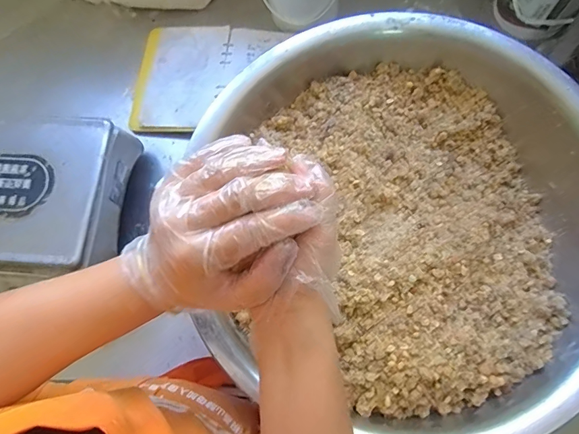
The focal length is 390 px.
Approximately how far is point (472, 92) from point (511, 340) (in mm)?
364

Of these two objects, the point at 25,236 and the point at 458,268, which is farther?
the point at 25,236

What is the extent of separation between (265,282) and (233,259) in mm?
32

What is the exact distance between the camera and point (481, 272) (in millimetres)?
515

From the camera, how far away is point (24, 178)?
0.59 meters

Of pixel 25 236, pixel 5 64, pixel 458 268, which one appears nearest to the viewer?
pixel 458 268

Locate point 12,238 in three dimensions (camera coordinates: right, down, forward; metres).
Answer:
(-0.381, 0.030, 0.565)

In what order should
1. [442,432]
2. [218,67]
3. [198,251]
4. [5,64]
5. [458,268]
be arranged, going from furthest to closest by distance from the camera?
[5,64] → [218,67] → [458,268] → [442,432] → [198,251]

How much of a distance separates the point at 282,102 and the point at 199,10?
35.6cm

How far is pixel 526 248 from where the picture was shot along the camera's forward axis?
0.55m

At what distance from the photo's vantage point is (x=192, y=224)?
26.6 cm

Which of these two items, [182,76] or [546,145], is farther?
[182,76]

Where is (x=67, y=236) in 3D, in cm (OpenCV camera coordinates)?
(-30.6, 2.7, 56.2)

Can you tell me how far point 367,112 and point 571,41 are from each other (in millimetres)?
348

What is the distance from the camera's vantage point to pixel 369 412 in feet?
1.47

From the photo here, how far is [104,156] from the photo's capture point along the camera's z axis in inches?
23.60

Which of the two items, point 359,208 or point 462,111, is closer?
point 359,208

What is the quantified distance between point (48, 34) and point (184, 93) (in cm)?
35.7

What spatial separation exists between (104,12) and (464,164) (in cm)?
76.9

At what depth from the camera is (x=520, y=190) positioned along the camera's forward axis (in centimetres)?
58.8

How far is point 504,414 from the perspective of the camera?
0.42m

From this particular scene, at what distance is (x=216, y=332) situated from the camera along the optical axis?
0.45 m

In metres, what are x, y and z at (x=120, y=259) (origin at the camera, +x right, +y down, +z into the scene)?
(-0.138, 0.035, 0.332)
